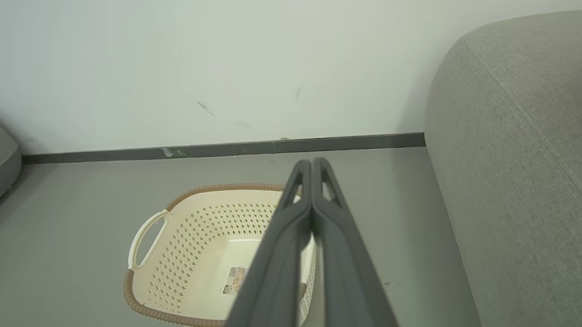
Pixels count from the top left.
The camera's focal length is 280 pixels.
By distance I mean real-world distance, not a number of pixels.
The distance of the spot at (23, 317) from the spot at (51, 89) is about fifty-seven centimetres.
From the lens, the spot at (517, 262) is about twenty-four centimetres away.
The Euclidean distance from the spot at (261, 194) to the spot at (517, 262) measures thirty-eight centimetres.
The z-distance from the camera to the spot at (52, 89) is seventy-six centimetres.
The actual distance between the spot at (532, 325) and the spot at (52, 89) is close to one hundred seven centimetres.
